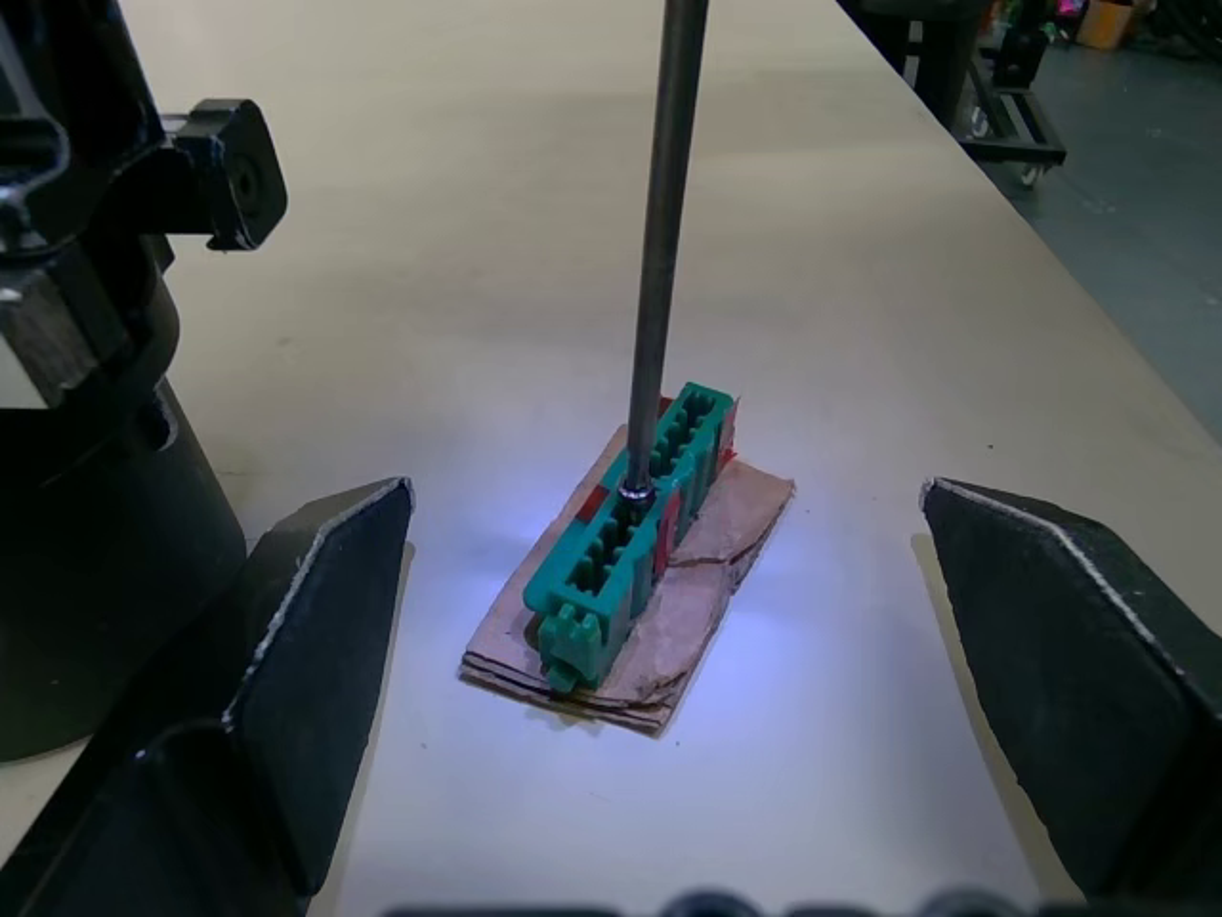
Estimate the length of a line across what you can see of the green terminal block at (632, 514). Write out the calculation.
Real span ≈ 4.7 cm
Edges: (545, 667), (705, 389)
Span in the image = √((705 − 545)² + (667 − 389)²) = 321 px
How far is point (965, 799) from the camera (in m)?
0.085
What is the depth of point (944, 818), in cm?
8.3
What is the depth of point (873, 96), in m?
0.259
